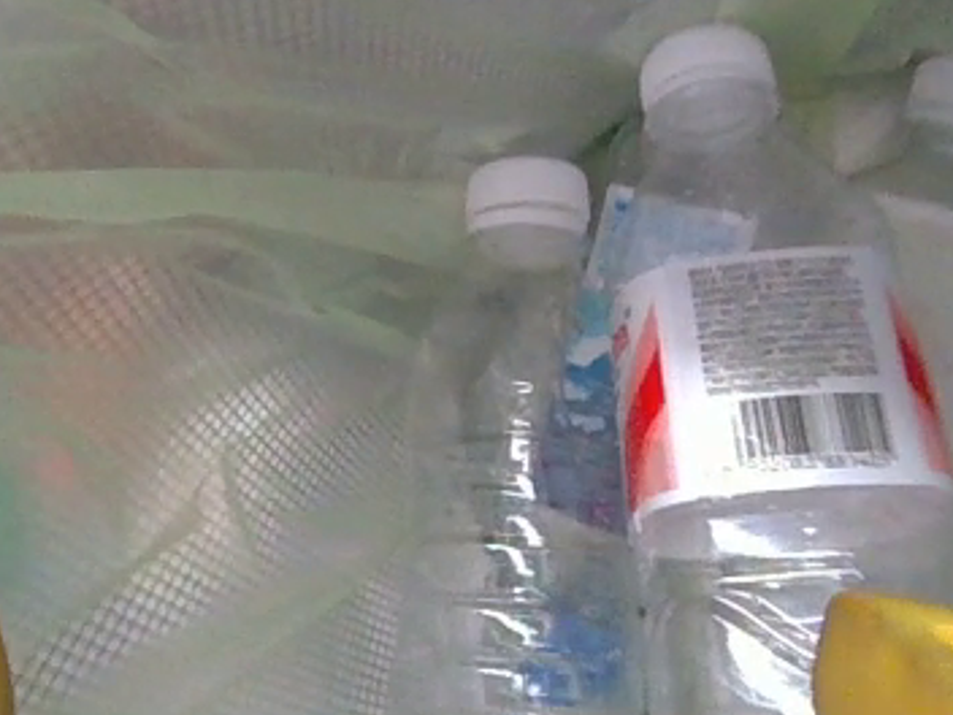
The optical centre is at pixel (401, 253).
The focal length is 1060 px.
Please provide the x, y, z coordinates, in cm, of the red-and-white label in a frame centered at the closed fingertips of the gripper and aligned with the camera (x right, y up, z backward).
6.9, 1.3, -10.5
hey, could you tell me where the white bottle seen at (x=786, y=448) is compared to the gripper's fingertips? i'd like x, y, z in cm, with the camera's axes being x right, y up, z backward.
6.9, 0.0, -9.8
